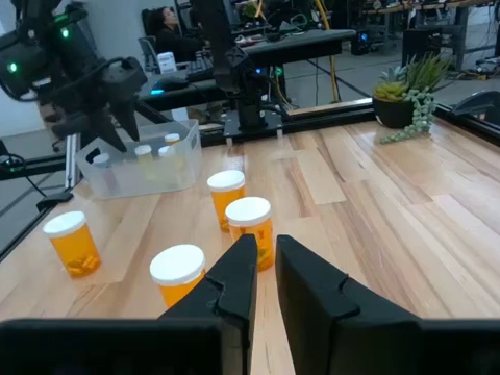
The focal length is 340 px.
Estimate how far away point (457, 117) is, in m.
0.618
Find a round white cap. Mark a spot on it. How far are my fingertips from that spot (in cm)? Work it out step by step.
Where the fingertips would meet: at (270, 246), depth ≈ 10.9 cm
Round white cap: at (226, 181), depth ≈ 40.5 cm
Forward = object depth - fingertip depth = 40.5 - 10.9 = 29.6 cm
Right of the fingertips ≈ -2.4 cm
Down from the fingertips ≈ -2.8 cm
Distance = sqrt(forward^2 + right^2 + down^2) = sqrt(29.6^2 + (-2.4)^2 + (-2.8)^2) = 29.8 cm
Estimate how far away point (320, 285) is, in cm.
7.1
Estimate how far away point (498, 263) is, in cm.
31.2
